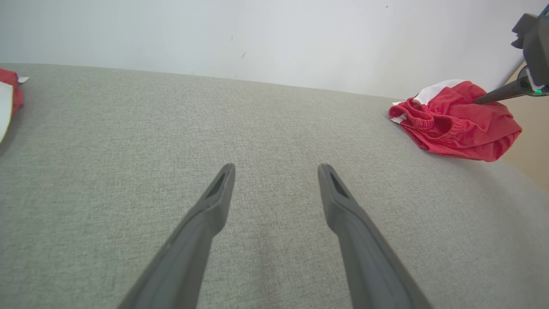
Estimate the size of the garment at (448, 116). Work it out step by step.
Actual size ≈ 15.5 cm
Edge pixels: (418, 93), (501, 155)
Size in the image = √((501 − 418)² + (155 − 93)²) = 104 px
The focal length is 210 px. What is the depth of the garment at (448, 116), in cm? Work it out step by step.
Depth = focal length × actual size / size in the image = 210 × 15.5 / 104 = 31.3 cm
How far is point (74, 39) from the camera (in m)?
0.400
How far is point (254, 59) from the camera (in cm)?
54.8
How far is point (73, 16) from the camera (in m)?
0.378
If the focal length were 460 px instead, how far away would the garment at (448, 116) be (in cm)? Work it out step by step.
Depth = focal length × actual size / size in the image = 460 × 15.5 / 104 = 68.6 cm
